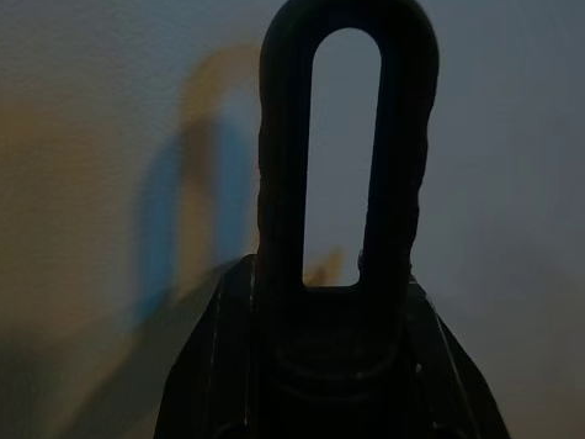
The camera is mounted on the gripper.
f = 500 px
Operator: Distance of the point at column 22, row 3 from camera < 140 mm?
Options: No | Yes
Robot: Yes
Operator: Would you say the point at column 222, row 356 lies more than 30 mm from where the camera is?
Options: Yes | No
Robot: Yes
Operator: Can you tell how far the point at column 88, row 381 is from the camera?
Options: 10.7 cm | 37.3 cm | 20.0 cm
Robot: 10.7 cm
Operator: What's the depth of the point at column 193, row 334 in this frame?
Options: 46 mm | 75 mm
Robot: 75 mm
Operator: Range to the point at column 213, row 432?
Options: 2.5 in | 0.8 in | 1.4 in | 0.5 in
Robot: 2.5 in
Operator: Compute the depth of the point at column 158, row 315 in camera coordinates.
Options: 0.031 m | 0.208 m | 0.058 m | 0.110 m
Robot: 0.110 m
